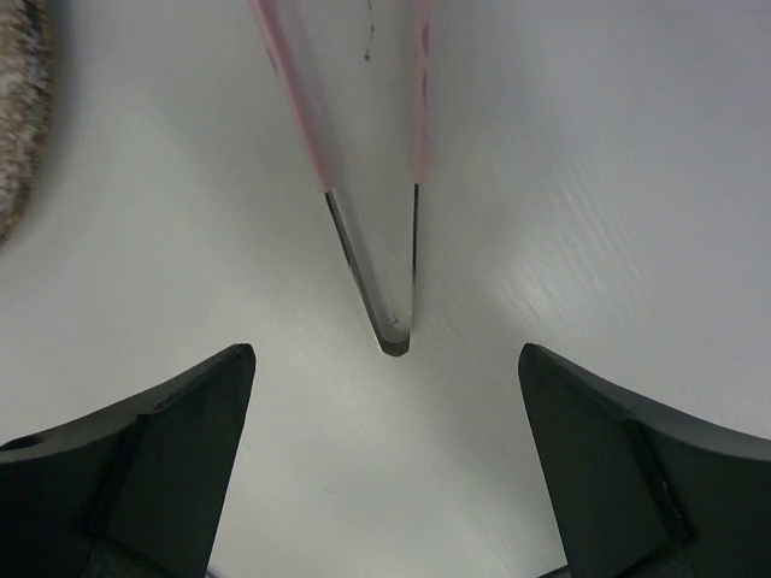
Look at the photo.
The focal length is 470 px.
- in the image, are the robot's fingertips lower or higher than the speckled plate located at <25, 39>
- lower
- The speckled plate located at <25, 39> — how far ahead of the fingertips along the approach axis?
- approx. 0.122 m
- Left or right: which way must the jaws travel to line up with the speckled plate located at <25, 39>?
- left
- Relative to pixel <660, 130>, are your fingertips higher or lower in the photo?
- lower
